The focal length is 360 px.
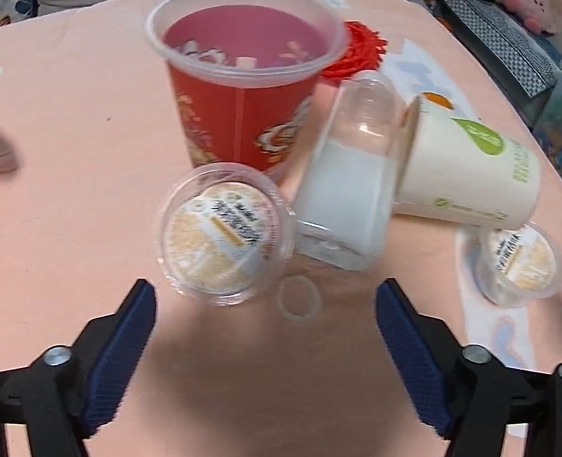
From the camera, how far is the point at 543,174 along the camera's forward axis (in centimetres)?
28.6

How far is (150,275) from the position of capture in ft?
0.630

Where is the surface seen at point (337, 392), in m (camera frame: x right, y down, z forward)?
(0.030, 0.086, 0.173)

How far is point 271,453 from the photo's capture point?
0.502 ft

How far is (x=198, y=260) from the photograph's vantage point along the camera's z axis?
17.1 centimetres

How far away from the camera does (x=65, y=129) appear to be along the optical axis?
0.774 feet

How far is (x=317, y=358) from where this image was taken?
18.2cm

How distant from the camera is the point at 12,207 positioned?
7.79 inches

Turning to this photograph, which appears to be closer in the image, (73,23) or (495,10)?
(73,23)

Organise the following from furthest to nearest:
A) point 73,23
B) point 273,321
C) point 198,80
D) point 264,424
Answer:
point 73,23 → point 273,321 → point 264,424 → point 198,80

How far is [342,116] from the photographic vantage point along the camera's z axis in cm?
22.3

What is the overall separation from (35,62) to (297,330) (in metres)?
0.347

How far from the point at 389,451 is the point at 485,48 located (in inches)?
46.75

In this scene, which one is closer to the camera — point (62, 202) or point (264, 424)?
point (264, 424)

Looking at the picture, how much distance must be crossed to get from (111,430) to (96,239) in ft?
0.368

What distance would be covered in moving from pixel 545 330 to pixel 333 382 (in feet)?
0.550

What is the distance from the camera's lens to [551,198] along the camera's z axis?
0.270m

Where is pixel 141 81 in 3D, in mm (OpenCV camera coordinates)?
(-119, -124, 271)

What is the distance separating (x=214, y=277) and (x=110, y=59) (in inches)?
9.76

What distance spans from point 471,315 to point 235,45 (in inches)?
8.69

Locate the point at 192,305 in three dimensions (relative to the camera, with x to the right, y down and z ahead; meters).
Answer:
(-0.047, 0.042, 0.187)

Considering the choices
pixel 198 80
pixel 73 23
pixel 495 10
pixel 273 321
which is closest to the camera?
pixel 198 80

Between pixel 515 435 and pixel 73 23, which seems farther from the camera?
pixel 73 23
